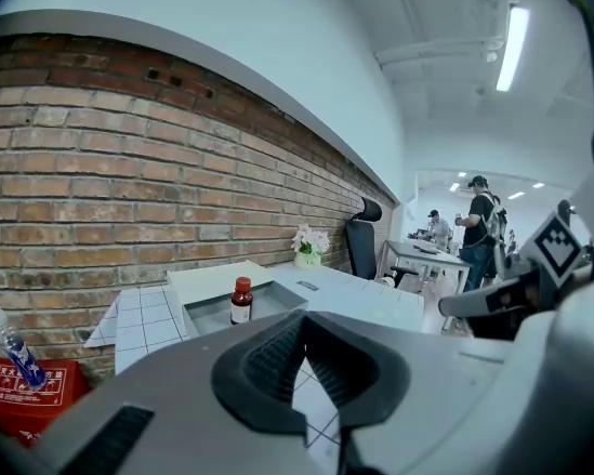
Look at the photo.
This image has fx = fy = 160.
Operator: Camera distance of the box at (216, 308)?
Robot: 0.339 m
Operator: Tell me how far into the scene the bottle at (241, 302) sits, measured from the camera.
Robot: 0.305 m
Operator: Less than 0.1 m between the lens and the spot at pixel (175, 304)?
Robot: no
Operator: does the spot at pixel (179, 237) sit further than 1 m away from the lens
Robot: no
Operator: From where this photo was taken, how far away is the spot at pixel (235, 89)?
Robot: 0.451 m
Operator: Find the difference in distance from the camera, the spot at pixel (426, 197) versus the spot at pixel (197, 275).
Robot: 2.935 m
